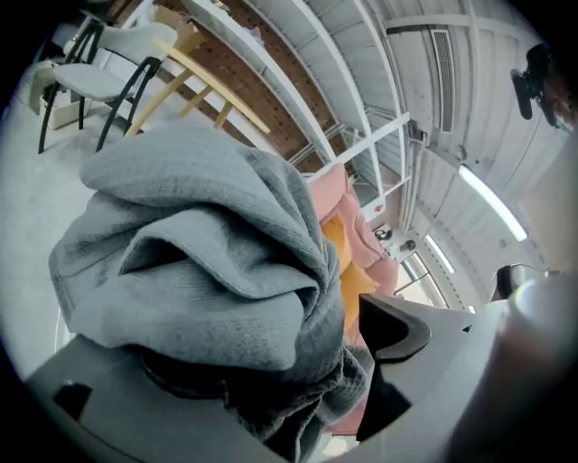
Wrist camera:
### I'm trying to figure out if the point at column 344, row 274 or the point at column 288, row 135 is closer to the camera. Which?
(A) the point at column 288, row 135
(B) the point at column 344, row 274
B

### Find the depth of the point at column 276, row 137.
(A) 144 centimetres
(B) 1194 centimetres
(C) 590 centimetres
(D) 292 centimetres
A

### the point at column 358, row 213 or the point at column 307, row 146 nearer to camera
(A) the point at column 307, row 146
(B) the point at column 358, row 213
B

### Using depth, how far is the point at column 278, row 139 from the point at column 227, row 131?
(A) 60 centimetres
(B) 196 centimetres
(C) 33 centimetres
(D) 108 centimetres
A

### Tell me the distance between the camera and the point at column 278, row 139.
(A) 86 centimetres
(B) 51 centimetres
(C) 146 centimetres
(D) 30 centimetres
C

